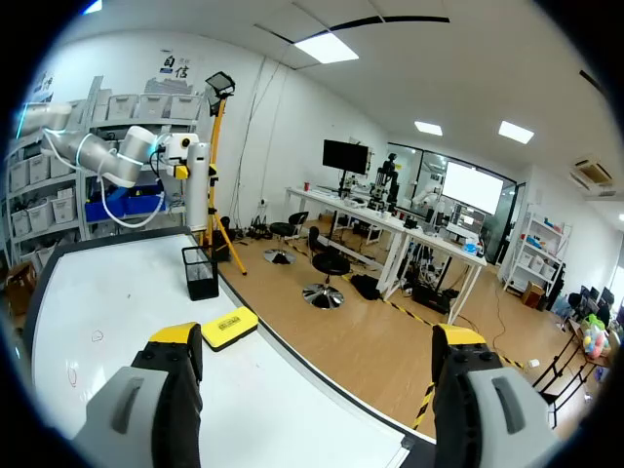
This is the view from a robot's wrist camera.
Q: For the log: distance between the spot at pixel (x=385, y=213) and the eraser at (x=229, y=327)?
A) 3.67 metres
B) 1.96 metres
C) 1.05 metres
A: B)
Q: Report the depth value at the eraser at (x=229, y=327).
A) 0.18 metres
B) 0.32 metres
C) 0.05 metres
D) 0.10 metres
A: B)
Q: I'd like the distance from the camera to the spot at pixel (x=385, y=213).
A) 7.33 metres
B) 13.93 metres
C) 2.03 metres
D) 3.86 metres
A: C)
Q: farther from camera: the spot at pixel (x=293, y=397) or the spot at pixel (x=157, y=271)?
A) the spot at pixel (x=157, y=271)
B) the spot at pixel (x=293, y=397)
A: A)
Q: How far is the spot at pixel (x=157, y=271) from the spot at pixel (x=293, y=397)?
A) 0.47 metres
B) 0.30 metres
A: A)
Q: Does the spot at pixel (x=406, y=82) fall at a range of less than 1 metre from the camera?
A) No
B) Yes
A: A)
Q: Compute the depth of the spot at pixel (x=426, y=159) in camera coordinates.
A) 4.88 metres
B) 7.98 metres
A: A)
